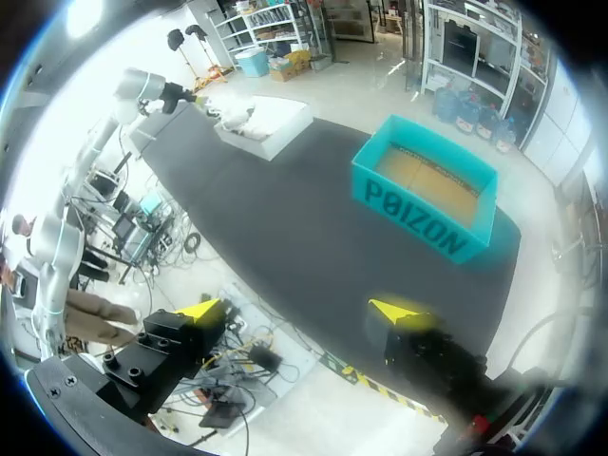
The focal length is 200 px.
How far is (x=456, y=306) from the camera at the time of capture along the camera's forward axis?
392 mm

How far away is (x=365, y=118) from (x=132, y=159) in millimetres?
4578

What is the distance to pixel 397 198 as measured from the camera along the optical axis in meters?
0.45

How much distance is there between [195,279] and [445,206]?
5.668 feet

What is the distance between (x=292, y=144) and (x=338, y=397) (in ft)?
4.73

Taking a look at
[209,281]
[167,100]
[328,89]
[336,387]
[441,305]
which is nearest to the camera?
[441,305]

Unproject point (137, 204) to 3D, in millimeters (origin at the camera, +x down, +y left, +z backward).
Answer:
(-315, 1976, -1876)

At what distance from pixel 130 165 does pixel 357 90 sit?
14.564 ft

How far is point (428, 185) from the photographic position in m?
0.55

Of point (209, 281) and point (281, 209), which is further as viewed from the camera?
point (209, 281)

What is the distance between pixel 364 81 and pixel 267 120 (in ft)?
8.04

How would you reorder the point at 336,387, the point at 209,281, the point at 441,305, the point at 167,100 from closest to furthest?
the point at 441,305 → the point at 167,100 → the point at 336,387 → the point at 209,281

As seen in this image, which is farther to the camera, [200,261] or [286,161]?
[200,261]

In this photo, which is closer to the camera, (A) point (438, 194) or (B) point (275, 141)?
(A) point (438, 194)

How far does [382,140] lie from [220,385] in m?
1.36

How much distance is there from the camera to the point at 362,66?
2445mm

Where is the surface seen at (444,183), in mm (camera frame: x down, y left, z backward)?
(-158, -498, -536)

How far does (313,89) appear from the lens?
7.654 feet

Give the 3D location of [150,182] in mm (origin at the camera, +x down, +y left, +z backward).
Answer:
(-705, 2187, -2336)

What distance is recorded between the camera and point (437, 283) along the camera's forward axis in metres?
0.44

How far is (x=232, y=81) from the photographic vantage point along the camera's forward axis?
3324mm

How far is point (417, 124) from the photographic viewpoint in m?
0.49

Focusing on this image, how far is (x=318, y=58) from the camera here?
246.0 centimetres
